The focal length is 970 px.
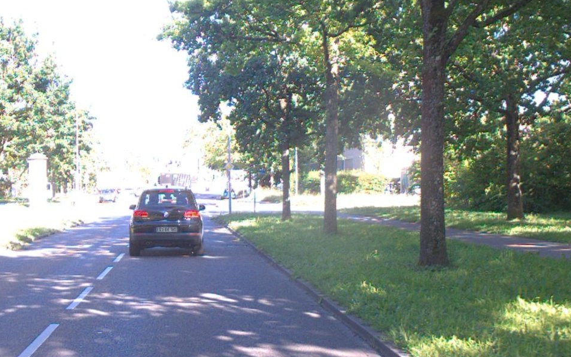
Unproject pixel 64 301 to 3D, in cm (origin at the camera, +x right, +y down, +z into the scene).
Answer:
(-307, 164, 1332)

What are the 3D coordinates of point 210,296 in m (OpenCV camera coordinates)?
(-1.12, 1.67, 14.37)

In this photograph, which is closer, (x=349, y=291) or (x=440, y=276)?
(x=349, y=291)

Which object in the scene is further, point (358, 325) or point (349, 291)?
point (349, 291)

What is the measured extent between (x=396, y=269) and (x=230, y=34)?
16.1 metres

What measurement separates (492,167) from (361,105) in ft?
43.3

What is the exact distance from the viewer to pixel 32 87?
158 feet

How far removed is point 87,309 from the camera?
12525mm

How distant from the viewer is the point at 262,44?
101 ft

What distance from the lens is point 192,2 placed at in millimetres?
25660

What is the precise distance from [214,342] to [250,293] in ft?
16.0

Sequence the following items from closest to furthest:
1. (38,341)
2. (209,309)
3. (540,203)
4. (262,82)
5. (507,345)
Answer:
(507,345) → (38,341) → (209,309) → (262,82) → (540,203)

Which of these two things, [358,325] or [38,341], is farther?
[358,325]

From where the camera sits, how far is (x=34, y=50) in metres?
49.1

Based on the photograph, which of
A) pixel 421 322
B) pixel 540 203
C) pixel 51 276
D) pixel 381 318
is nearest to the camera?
pixel 421 322

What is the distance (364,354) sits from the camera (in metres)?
9.46

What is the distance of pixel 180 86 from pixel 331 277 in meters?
26.3

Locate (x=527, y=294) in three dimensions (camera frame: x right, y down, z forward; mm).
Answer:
(3280, 1514, 13525)

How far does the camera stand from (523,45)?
110ft

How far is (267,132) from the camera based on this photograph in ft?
138

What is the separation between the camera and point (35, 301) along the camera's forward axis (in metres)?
13.5

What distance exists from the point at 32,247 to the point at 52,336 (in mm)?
18121

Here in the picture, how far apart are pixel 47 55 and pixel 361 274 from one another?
1561 inches
